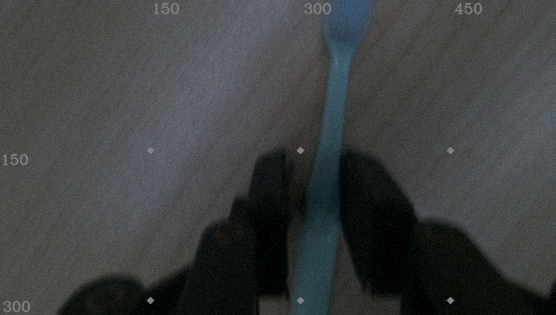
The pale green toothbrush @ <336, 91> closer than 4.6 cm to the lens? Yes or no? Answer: No
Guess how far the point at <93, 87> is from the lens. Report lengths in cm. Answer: 10.6
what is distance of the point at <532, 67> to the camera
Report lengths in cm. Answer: 10.1
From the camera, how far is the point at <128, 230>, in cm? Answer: 11.5
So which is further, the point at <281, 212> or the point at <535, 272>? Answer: point at <535, 272>
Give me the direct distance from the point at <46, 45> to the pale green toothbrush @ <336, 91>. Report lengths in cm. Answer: 9.0
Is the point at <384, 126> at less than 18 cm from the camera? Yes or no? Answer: Yes
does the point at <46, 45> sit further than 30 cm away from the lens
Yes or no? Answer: No
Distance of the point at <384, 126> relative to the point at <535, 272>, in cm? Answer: 7.5
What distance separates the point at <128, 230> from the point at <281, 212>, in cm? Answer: 7.0
